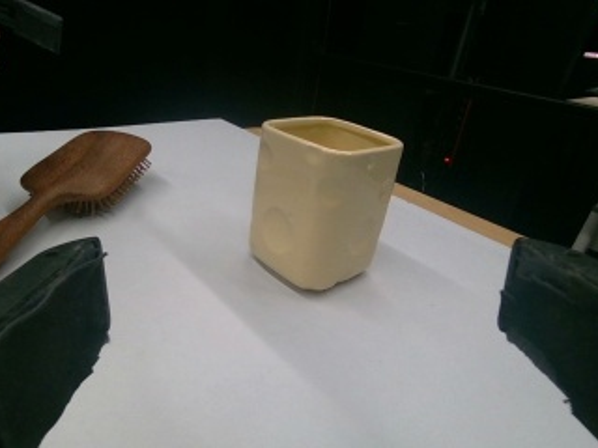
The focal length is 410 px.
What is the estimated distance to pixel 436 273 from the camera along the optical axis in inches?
14.04

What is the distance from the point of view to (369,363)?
0.248 meters

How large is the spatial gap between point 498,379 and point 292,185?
17.4cm

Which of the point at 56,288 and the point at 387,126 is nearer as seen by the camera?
the point at 56,288

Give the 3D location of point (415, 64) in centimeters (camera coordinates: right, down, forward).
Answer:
(41.3, -56.9, 147.7)

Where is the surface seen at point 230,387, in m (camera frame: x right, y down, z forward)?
(-0.037, 0.088, 0.215)

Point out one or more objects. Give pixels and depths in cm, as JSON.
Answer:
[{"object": "cup", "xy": [322, 198], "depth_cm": 26.0}, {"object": "hairbrush", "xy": [62, 196], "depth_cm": 31.8}]

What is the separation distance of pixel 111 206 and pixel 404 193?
0.382 meters

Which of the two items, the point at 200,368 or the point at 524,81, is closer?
the point at 200,368

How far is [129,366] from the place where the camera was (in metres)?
0.215

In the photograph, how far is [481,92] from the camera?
108.3 centimetres

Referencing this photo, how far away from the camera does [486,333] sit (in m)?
0.293

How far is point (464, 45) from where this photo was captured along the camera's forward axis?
1.915 metres

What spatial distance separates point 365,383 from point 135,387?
0.125 meters

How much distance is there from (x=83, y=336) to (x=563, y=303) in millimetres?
87

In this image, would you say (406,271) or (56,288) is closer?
(56,288)

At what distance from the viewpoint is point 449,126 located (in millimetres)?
2045

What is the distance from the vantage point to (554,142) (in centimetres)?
146.6
